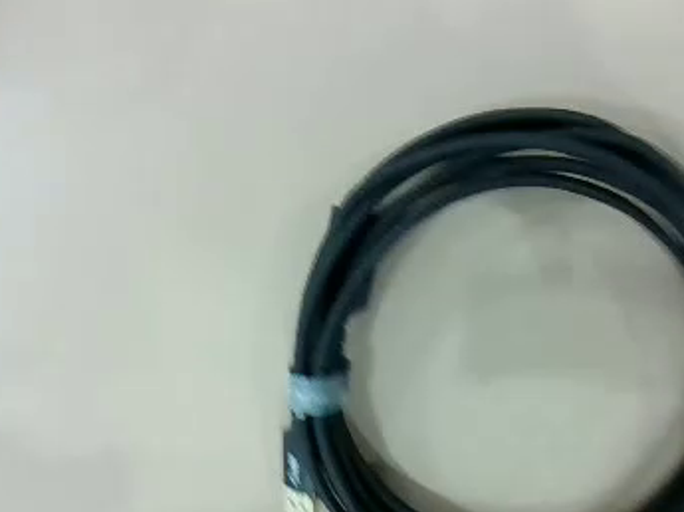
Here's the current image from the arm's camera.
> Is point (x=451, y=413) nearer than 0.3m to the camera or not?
Yes.
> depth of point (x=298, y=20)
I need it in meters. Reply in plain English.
In camera coordinates, point (x=298, y=20) has a depth of 0.23m.
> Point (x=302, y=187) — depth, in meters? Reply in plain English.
The camera is separated from point (x=302, y=187) by 0.23m.
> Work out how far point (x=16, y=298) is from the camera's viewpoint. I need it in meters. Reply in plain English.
Point (x=16, y=298) lies at roughly 0.27m from the camera.
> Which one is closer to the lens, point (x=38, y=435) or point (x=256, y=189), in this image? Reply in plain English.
Between point (x=38, y=435) and point (x=256, y=189), the one that comes first in depth is point (x=256, y=189).
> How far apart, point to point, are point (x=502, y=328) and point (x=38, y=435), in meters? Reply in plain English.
Point (x=502, y=328) and point (x=38, y=435) are 0.20m apart.
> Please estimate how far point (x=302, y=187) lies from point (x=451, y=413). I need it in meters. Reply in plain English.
Taking depth into account, point (x=302, y=187) and point (x=451, y=413) are 0.09m apart.
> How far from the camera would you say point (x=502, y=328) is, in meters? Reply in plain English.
From the viewpoint of this photo, point (x=502, y=328) is 0.22m away.
